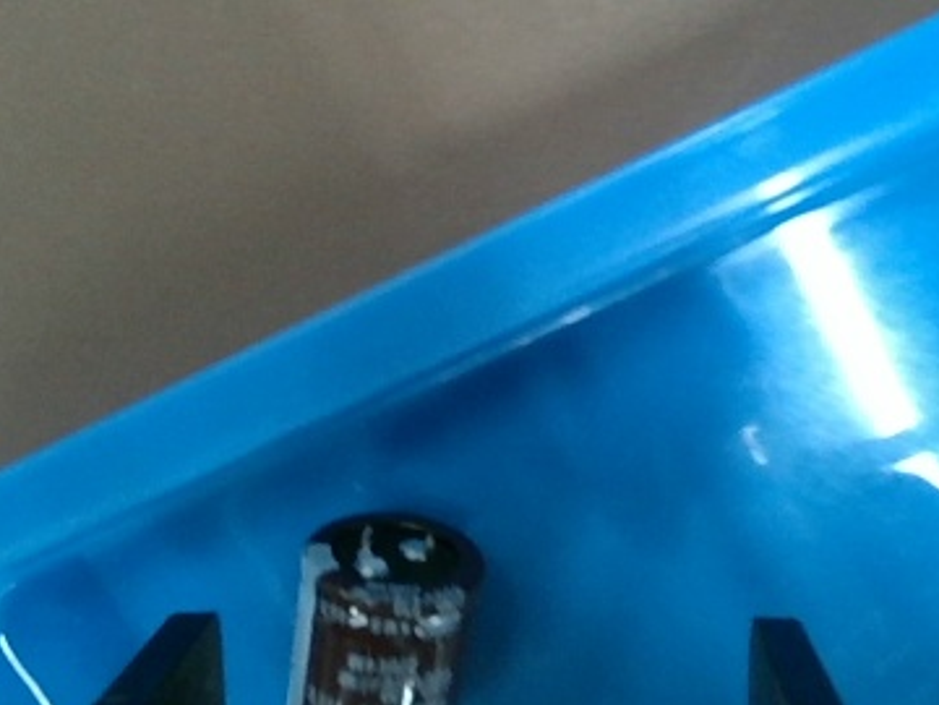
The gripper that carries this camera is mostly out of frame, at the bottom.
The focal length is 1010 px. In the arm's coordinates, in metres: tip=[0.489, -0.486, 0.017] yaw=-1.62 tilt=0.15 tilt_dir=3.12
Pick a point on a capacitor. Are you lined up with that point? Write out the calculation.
Capacitor: at (379, 677)
Where the gripper would land: (491, 607)
Offset right in the picture: about -0.017 m
Offset up in the picture: about 0.004 m
Picture right, in the arm's axes = (cos(yaw), sin(yaw)) = (cos(-1.62), sin(-1.62)) = (-0.049, -0.999)
Picture up, in the arm's axes = (-sin(yaw), cos(yaw)) = (0.999, -0.049)
Move = offset right * picture right + offset up * picture up = -0.017 * (-0.049, -0.999) + 0.004 * (0.999, -0.049) = (0.005, 0.017) m
New position = tip + move = (0.489, -0.486) + (0.005, 0.017) = (0.494, -0.469) m
Length of the move = sqrt(0.005^2 + 0.017^2) = 0.018 m
Lined up (within 0.02 m)? 0.018 < 0.02, so yes
